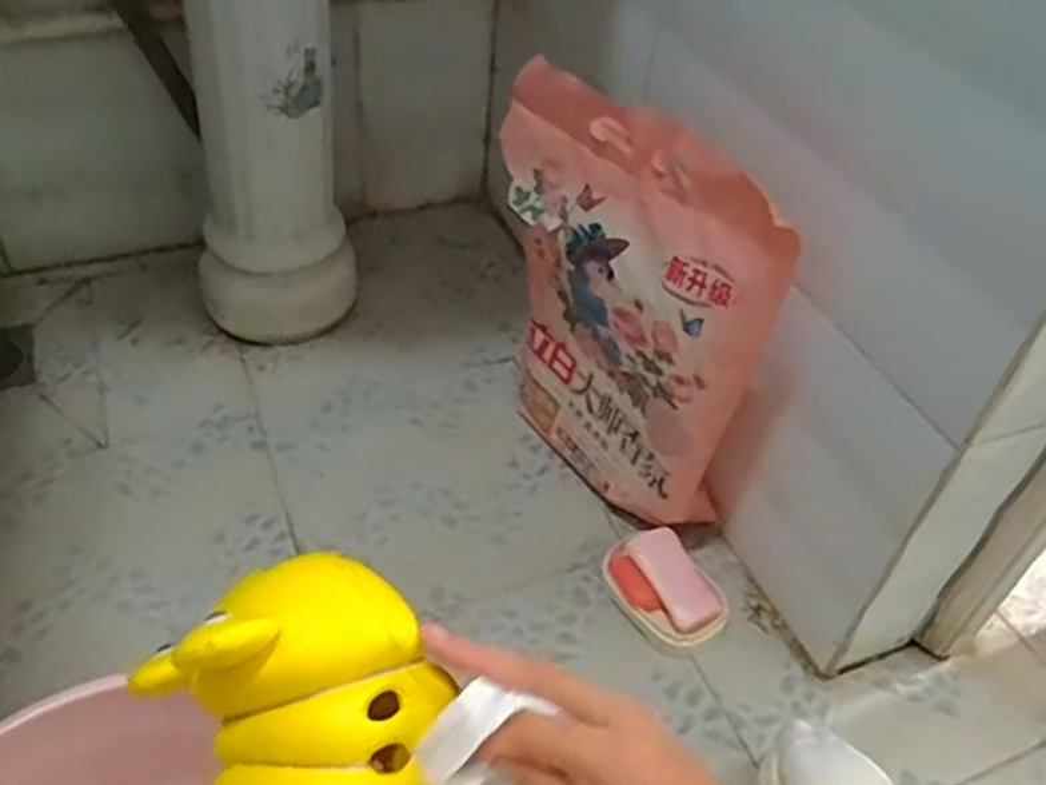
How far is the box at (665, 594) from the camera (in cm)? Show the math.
Edges: (623, 540), (705, 642)
Actual size ~ 12.1 cm
Size in the image = sqrt((705 - 623)**2 + (642 - 540)**2) = 131 px
Focal length ~ 900 px
Depth = focal length * actual size / size in the image = 900 * 12.1 / 131 = 83.1 cm
